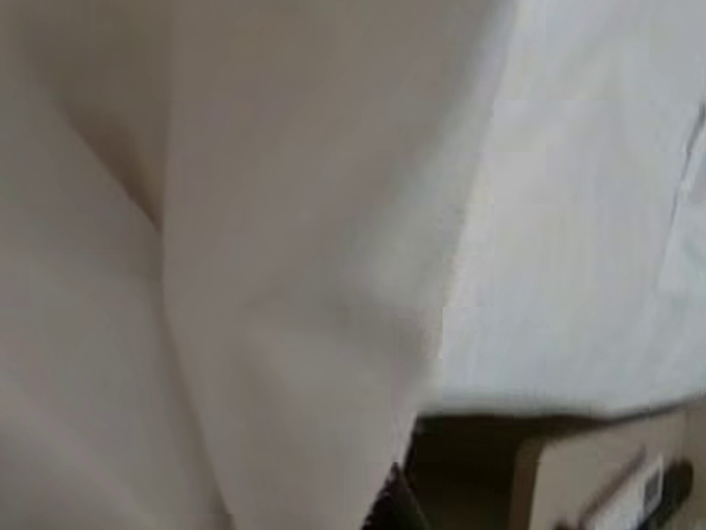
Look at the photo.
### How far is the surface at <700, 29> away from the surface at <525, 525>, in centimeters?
37.9

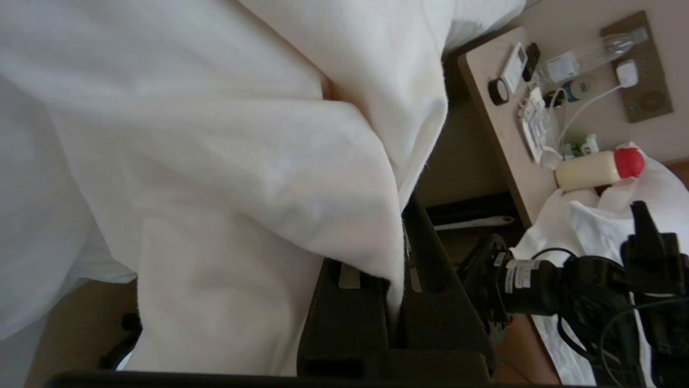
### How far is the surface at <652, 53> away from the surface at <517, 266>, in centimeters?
67.6

